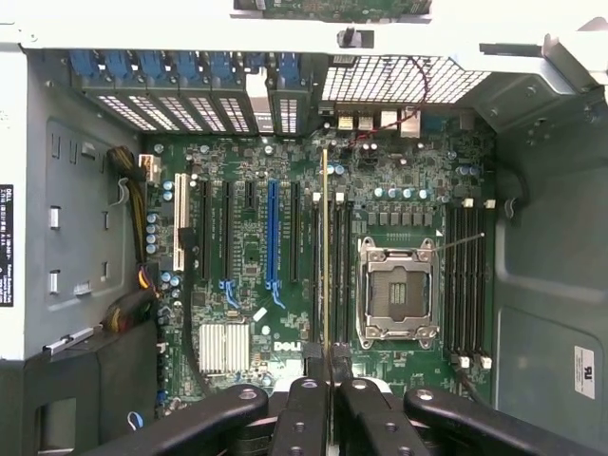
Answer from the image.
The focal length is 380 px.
Can you tell if the surface at (116, 407) is closer to the camera than the empty processor socket @ (397, 290)? Yes.
How much distance separates the camera from the surface at (514, 326)? Give it in mm. Roughly is fine. 322 mm.
What distance is there between the surface at (199, 164) and the empty processor socket @ (397, 290)? Give it in mm. Roughly is fine. 215 mm.
Using depth, how far is the surface at (101, 311) from the surface at (116, 407)? Give it in mm. Roughly is fine. 70 mm.
How far into the scene is the surface at (199, 164), counting from the camera? Give it in mm. Roughly is fine. 342 mm.
